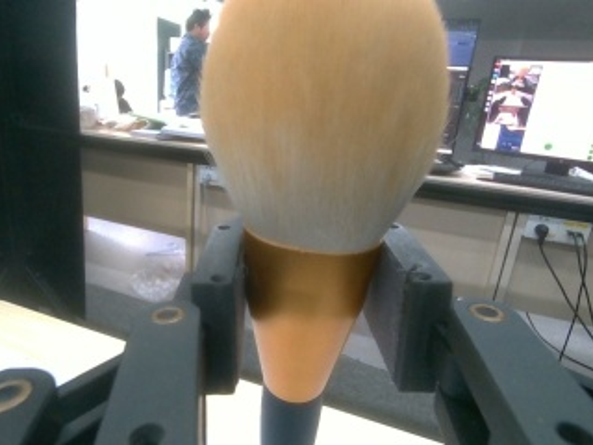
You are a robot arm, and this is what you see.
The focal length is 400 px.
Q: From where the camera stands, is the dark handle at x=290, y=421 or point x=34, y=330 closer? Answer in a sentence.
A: Of the dark handle at x=290, y=421 and point x=34, y=330, the lower depth value goes to the dark handle at x=290, y=421.
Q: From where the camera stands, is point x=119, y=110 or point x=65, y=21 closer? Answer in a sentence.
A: Of point x=119, y=110 and point x=65, y=21, the lower depth value goes to point x=65, y=21.
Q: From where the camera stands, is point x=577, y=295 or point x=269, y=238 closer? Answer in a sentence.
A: Of point x=577, y=295 and point x=269, y=238, the lower depth value goes to point x=269, y=238.
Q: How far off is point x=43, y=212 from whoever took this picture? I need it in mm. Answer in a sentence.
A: Along the camera's viewing axis, point x=43, y=212 is 1266 millimeters out.
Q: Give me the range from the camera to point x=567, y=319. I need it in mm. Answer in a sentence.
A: The z-distance from the camera to point x=567, y=319 is 1379 millimeters.
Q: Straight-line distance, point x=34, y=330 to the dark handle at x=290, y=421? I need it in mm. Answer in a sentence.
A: Measured point to point, point x=34, y=330 and the dark handle at x=290, y=421 are 521 millimeters apart.
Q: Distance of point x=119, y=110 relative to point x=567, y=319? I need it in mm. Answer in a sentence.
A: The direct distance between point x=567, y=319 and point x=119, y=110 works out to 2221 millimeters.
